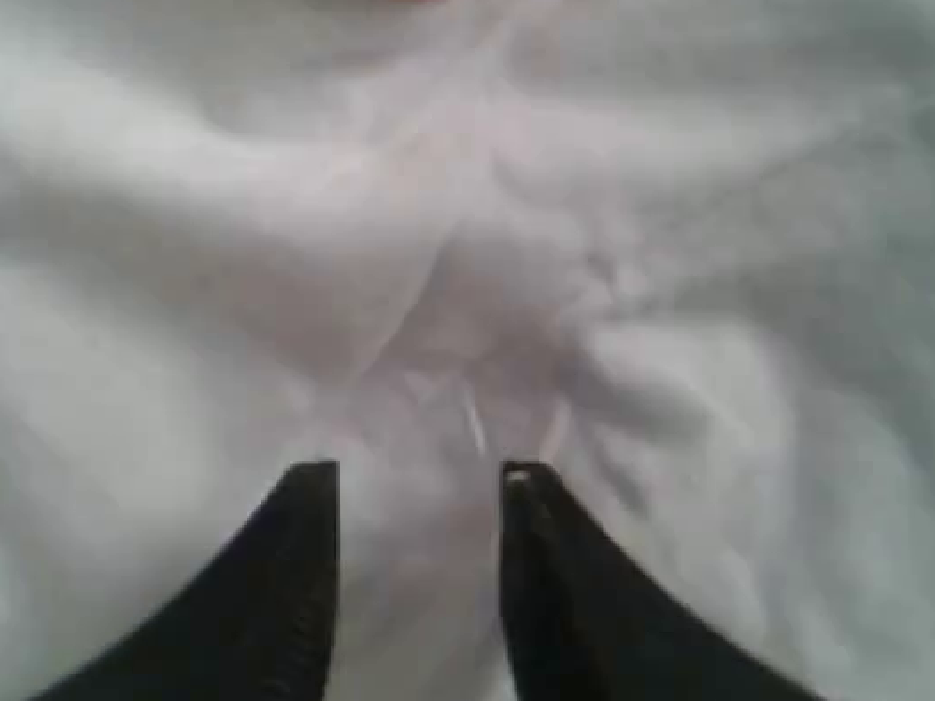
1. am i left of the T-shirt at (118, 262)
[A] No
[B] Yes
[A] No
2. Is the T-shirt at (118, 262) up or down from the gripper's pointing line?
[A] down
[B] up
[B] up
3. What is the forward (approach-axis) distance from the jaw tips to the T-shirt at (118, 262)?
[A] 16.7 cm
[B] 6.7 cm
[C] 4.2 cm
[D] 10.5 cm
[C] 4.2 cm
